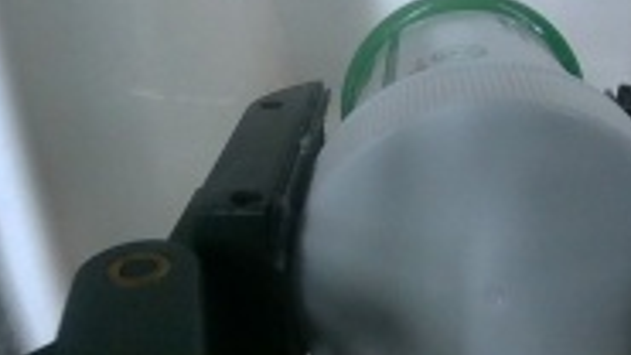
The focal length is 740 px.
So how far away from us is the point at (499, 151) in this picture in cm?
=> 7.2 centimetres
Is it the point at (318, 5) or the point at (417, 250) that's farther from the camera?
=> the point at (318, 5)
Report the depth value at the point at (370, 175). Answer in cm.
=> 7.5 centimetres
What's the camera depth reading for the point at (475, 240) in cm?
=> 7.5 centimetres
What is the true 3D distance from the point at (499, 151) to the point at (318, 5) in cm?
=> 14.8 centimetres
